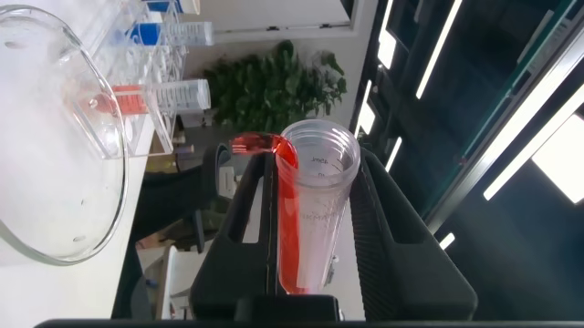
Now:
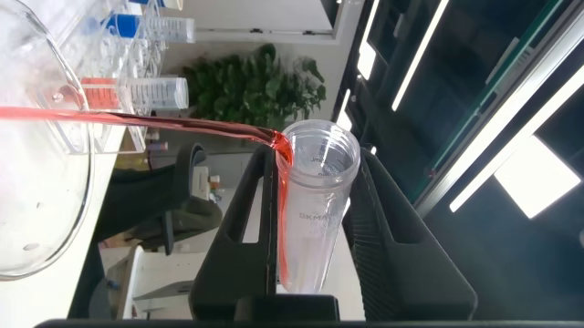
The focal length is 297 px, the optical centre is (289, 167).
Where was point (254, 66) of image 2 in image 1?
[272, 64]
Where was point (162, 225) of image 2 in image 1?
[193, 225]
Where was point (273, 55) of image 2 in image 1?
[291, 51]
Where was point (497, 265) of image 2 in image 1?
[540, 254]
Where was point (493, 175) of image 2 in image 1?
[530, 159]
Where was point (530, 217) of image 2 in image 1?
[575, 202]
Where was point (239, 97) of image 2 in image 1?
[260, 96]
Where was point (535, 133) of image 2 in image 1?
[576, 111]
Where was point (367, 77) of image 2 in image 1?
[388, 66]
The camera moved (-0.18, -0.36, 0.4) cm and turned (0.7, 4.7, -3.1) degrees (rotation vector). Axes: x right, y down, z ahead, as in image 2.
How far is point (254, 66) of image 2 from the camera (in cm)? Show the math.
Same point in image 1: (272, 64)
Lens distortion: small
With the camera's turn undone = (272, 64) rotated by (-0.7, -4.7, 3.1) degrees = (253, 66)
Disparity in x = 253 - 254 = -1 px, too small to triangulate
Depth: about 286.8 cm
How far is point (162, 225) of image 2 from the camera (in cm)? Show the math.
Same point in image 1: (193, 225)
Lens distortion: small
With the camera's turn undone = (193, 225) rotated by (-0.7, -4.7, 3.1) degrees = (162, 225)
Disparity in x = 162 - 162 = 0 px, too small to triangulate
Depth: about 96.5 cm
